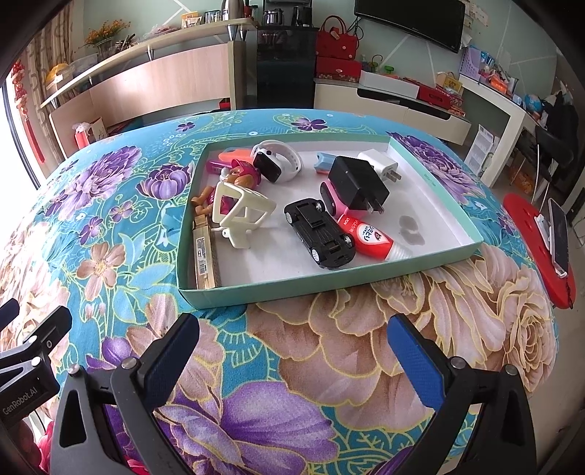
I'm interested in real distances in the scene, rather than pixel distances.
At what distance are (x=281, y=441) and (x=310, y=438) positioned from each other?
1.8cm

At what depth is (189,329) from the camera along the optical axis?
0.094m

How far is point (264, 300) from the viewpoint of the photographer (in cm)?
16.9

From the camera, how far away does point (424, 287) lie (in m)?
0.176

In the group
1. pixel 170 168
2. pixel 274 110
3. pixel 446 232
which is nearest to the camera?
pixel 446 232

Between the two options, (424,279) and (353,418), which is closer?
(353,418)

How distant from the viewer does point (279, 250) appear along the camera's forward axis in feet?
0.646

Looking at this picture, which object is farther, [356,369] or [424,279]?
[424,279]

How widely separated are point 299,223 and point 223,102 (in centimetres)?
152.4

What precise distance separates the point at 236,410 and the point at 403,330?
114mm

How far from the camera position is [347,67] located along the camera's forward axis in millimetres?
1063

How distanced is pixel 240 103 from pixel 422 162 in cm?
105.2

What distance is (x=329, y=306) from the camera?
0.549ft

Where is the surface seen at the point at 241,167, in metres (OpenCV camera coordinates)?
(-0.054, -0.090, 0.223)

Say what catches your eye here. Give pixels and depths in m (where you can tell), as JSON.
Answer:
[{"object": "black cabinet", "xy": [285, 66], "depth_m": 0.918}, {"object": "phone", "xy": [558, 234]}, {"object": "black toy car", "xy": [320, 234], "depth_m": 0.178}, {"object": "gold bar", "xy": [203, 252], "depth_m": 0.169}, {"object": "shallow teal box", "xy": [293, 287], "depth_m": 0.157}, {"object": "white desk", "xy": [494, 99]}]

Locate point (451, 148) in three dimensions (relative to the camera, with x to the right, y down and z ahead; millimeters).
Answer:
(1423, -918, 1459)

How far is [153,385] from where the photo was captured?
0.188 ft

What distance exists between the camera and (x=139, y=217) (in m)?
0.221
